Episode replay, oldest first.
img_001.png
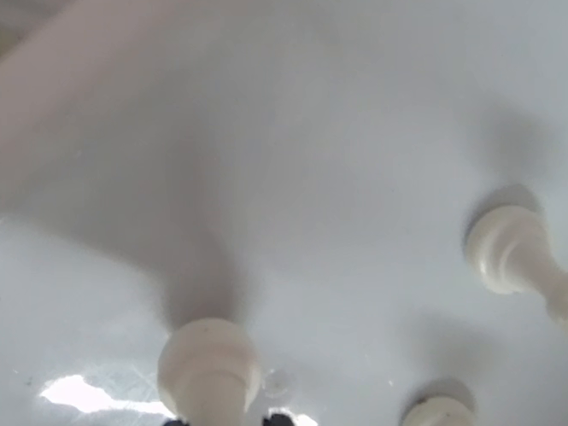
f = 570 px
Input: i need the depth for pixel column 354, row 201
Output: ~12.3cm
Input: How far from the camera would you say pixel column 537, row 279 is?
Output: ~11.9cm
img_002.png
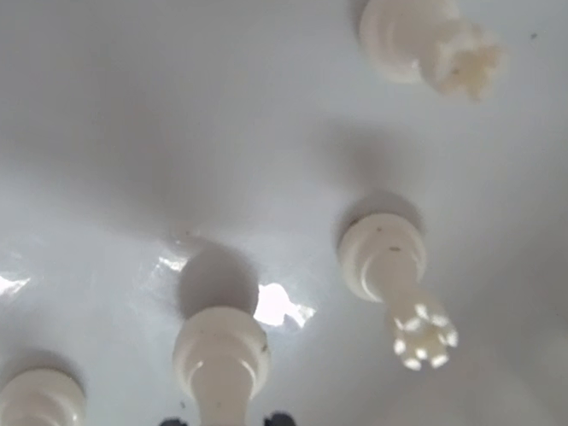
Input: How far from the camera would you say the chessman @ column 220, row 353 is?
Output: ~11.6cm
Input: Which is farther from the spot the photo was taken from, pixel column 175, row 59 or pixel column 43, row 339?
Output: pixel column 43, row 339
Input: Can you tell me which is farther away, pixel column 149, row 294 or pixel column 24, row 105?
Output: pixel column 149, row 294
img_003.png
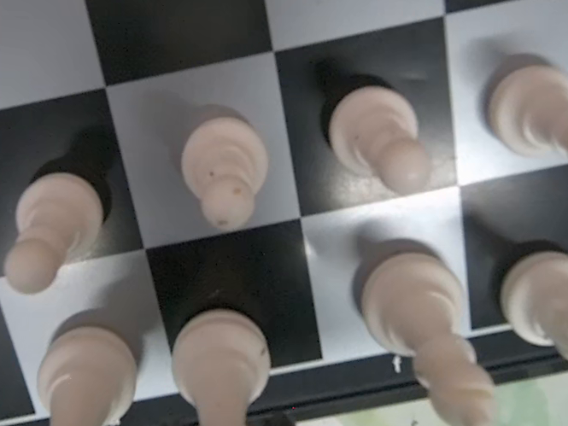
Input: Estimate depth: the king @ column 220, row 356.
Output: ~10.9cm
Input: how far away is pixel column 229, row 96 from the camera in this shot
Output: ~10.5cm
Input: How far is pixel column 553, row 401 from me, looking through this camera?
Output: ~16.4cm
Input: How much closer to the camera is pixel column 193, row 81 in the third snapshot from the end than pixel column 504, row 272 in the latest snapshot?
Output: 2.1cm
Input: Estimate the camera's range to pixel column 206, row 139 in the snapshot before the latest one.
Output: ~11.2cm
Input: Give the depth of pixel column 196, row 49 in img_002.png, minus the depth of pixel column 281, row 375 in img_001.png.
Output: -3.0cm
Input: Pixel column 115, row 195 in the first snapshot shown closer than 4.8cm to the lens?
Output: no
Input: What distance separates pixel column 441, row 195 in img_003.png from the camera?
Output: ~11.8cm
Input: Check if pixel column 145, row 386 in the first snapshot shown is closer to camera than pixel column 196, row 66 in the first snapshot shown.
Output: no
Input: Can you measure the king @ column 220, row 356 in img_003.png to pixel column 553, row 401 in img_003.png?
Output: ~9.9cm
